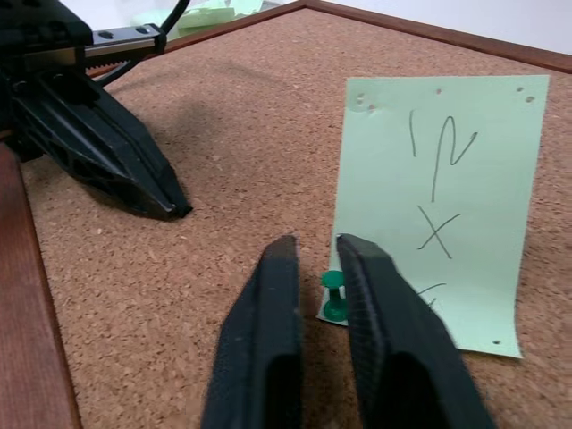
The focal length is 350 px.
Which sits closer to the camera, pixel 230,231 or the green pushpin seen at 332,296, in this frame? the green pushpin seen at 332,296
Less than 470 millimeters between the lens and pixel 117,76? yes
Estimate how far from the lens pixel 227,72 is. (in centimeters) 23.0 centimeters
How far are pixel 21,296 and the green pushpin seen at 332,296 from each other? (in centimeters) 10.0 centimeters
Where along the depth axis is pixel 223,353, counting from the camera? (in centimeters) 6.3 centimeters
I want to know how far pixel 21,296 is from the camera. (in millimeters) 113 millimeters
